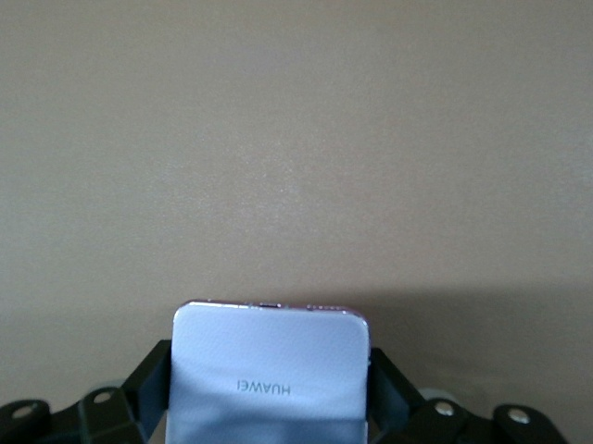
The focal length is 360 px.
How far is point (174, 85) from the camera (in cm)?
16.5
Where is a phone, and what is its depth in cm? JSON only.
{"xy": [266, 374], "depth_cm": 12.5}
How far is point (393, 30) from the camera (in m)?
0.15
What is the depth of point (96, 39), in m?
0.17
